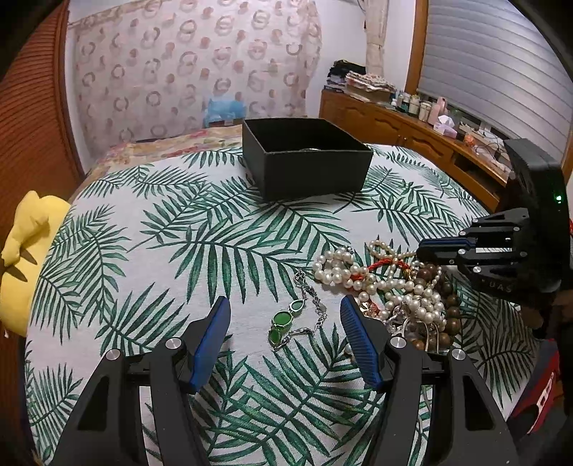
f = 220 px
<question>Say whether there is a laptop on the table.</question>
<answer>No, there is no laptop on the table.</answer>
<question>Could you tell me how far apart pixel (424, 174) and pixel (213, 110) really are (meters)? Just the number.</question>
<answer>1.909</answer>
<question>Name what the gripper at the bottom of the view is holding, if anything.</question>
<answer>Nothing</answer>
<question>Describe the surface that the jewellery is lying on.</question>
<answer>A table with a white and green leaf-patterned cover</answer>
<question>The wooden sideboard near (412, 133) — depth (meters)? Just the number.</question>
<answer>1.130</answer>
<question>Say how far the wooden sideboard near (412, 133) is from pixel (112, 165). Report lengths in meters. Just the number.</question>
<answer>1.778</answer>
